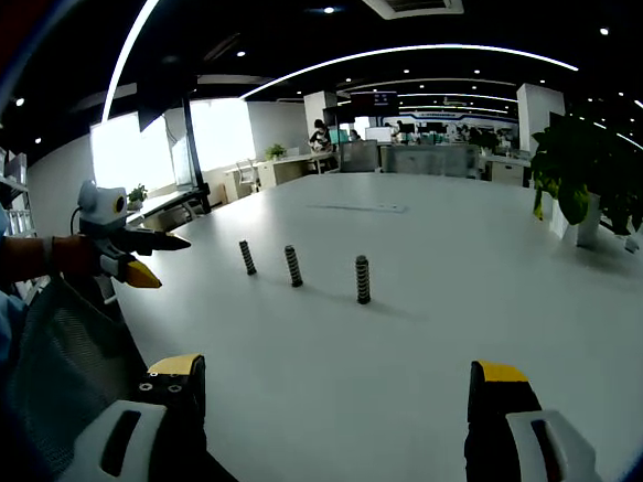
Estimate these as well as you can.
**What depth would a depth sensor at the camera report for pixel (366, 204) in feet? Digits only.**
2.1

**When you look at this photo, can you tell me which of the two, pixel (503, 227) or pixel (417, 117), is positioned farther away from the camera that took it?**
pixel (417, 117)

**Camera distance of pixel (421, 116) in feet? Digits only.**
15.7

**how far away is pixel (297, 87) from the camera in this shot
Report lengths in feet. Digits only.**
15.9

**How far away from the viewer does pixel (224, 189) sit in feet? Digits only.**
15.3

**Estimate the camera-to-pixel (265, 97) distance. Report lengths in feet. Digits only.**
16.0

